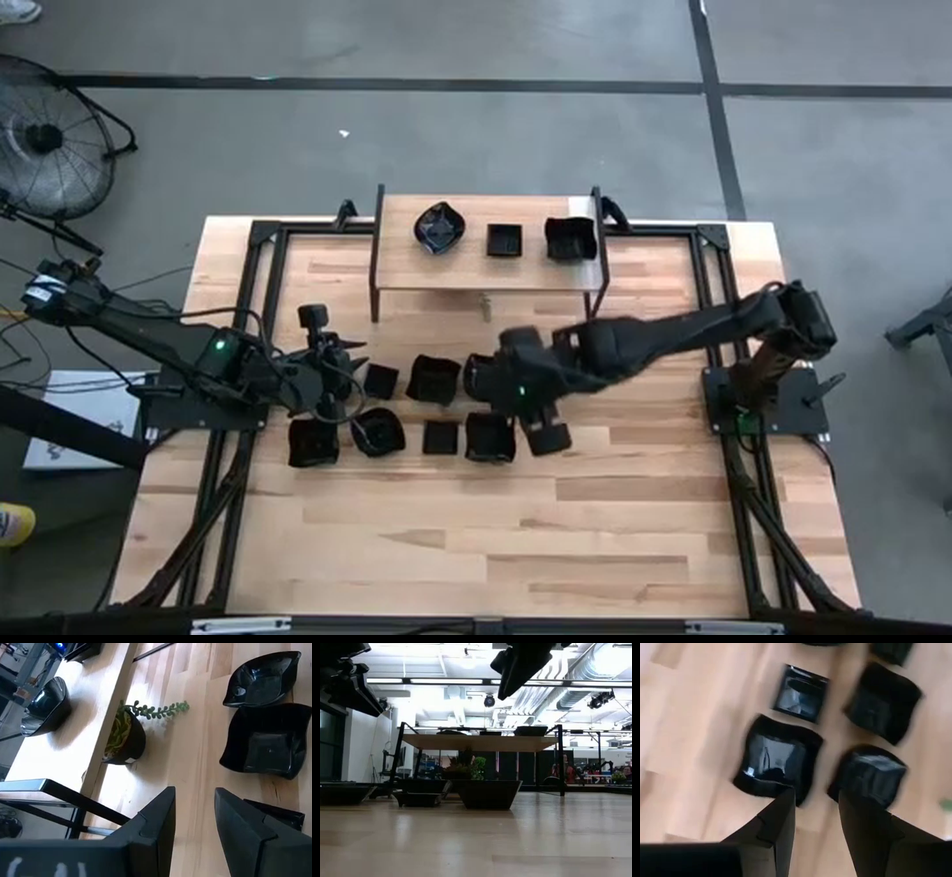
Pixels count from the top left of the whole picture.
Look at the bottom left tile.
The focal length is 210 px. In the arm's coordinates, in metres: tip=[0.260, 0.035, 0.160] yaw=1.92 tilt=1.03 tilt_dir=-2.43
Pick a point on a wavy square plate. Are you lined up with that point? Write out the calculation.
Wavy square plate: pixel (268, 740)
Going straight down, the gripper lands at: (265, 850)
Gap right in the image ≈ 0.034 m
Gap up in the image ≈ 0.129 m
Image right, in the arm's axes = (cos(yaw), sin(yaw)) = (cos(1.92), sin(1.92)) = (-0.342, 0.940)
Image up, in the arm's axes = (-sin(yaw), cos(yaw)) = (-0.940, -0.342)
Move = gap right × image right + gap up × image up = 0.034 × (-0.342, 0.940) + 0.129 × (-0.940, -0.342) = (-0.133, -0.012) m
New position = tip + move = (0.260, 0.035) + (-0.133, -0.012) = (0.127, 0.023) m
Distance to move = √((-0.133)² + (-0.012)²) = 0.134 m
Lined up (within 0.02 m)? 0.134 ≥ 0.02, so no
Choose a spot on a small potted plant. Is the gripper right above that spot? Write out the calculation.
Small potted plant: pixel (124, 737)
Going straight down, the gripper lands at: (265, 850)
Gap right in the image ≈ -0.167 m
Gap up in the image ≈ 0.176 m
Image right, in the arm's axes = (cos(yaw), sin(yaw)) = (cos(1.92), sin(1.92)) = (-0.342, 0.940)
Image up, in the arm's axes = (-sin(yaw), cos(yaw)) = (-0.940, -0.342)
Move = gap right × image right + gap up × image up = -0.167 × (-0.342, 0.940) + 0.176 × (-0.940, -0.342) = (-0.108, -0.217) m
New position = tip + move = (0.260, 0.035) + (-0.108, -0.217) = (0.152, -0.182) m
Distance to move = √((-0.108)² + (-0.217)²) = 0.242 m
Lined up (within 0.02 m)? 0.242 ≥ 0.02, so no
